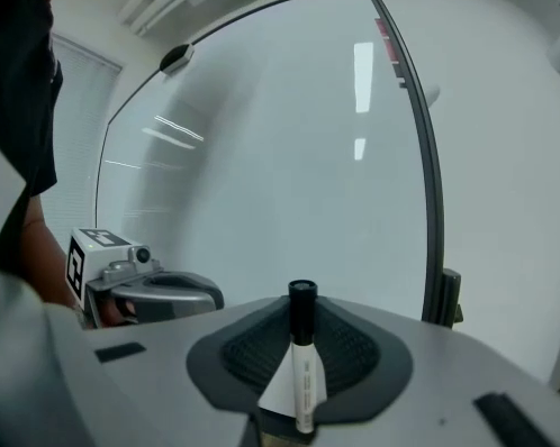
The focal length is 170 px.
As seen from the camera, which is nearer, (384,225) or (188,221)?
(384,225)

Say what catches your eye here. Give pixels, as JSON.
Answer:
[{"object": "whiteboard marker", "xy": [303, 367]}]

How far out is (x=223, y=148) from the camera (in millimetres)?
267

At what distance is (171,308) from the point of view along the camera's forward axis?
0.405 ft

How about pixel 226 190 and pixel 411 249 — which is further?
pixel 226 190

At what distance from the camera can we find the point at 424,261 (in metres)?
0.153

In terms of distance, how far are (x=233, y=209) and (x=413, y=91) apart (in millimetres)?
304

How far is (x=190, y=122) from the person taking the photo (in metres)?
0.302

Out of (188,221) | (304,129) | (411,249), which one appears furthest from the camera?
(188,221)

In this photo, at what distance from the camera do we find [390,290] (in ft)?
0.566

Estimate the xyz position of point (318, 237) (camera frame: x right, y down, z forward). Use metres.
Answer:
(0.049, 0.018, 0.210)

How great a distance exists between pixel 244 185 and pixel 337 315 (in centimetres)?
21.7

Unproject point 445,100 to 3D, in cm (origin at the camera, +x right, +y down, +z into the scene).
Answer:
(25.3, -19.2, 15.1)

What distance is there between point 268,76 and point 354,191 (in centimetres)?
23.9

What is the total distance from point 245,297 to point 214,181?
7.70 inches

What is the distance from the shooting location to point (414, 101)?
141mm

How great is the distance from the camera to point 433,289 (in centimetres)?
14.3

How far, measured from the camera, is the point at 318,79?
196 millimetres
